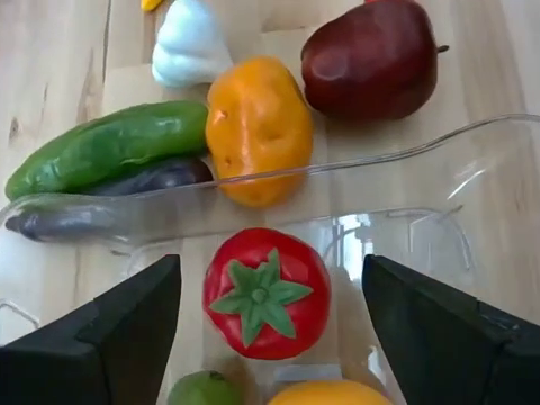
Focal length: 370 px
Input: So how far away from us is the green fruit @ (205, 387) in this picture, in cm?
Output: It's about 19.4 centimetres away.
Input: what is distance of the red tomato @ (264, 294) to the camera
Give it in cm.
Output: It's roughly 17.2 centimetres from the lens.
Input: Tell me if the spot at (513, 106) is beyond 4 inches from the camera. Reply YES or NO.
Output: YES
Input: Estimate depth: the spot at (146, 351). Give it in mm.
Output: The spot at (146, 351) sits about 76 millimetres away.
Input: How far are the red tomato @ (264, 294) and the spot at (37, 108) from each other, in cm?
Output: Roughly 26.0 centimetres.
